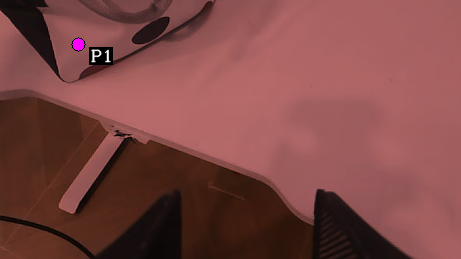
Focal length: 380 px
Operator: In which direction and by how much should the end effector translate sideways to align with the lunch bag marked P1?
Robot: 184 millimetres to the left.
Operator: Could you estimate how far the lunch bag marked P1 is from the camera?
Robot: 435 millimetres.
